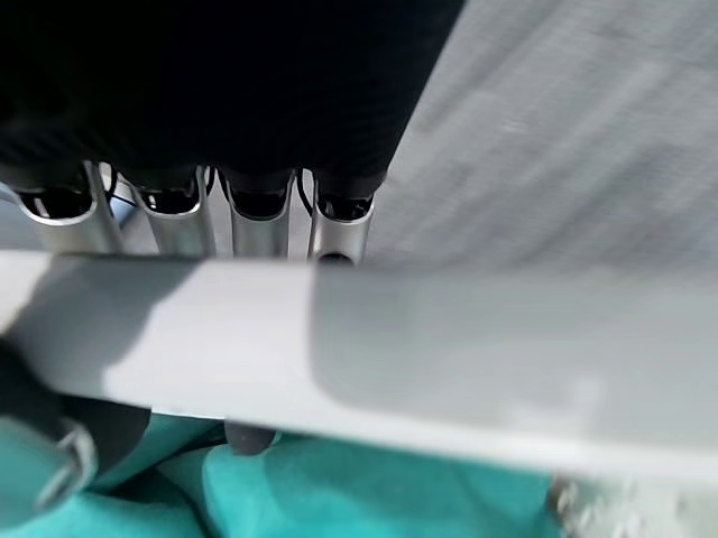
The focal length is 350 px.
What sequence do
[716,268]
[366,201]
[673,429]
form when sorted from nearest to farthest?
[673,429] → [366,201] → [716,268]

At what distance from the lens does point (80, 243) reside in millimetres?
106

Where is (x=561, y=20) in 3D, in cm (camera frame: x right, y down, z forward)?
(35.2, -42.5, 56.5)

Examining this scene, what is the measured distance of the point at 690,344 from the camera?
0.056 meters

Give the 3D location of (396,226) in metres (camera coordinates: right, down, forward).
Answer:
(0.113, -0.122, 0.729)

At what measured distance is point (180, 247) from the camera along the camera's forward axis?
14.8 cm

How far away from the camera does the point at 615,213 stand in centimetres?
51.7

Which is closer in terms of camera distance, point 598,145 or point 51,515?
point 51,515

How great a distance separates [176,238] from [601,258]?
59.0cm

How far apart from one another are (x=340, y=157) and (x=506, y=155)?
0.641 m

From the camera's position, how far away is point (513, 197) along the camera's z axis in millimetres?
600

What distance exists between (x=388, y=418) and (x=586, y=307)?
0.038 metres

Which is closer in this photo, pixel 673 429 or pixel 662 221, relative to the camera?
pixel 673 429

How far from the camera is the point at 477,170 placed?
63.6cm

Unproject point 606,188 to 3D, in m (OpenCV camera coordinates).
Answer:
(0.390, -0.143, 0.524)

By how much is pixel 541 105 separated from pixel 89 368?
27.73 inches

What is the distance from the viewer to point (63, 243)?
4.02 inches

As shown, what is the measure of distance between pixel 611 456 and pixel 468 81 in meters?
0.741

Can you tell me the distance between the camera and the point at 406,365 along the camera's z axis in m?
0.062

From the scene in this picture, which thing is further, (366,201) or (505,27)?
(505,27)

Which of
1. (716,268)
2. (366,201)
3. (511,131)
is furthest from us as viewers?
(511,131)

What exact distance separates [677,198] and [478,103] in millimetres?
336

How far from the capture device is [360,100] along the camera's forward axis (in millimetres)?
55
